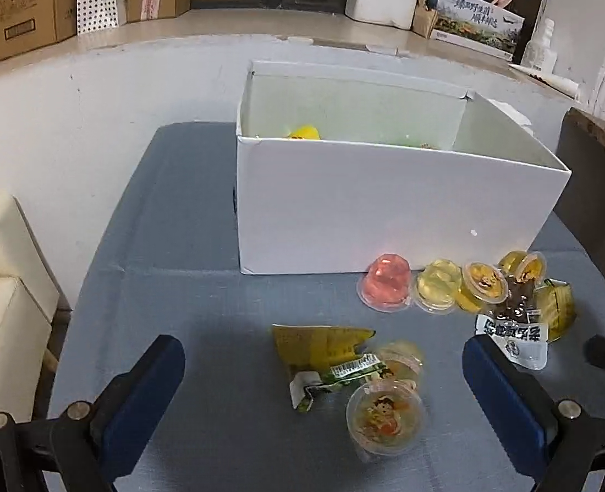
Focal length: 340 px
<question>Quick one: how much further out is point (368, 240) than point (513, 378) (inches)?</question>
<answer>~7.1 in</answer>
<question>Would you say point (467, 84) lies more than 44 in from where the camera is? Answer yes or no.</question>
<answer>No</answer>
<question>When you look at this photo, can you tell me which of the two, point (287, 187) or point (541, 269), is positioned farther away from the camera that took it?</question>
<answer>Point (541, 269)</answer>
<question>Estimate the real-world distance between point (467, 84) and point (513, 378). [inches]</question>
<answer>~23.5 in</answer>
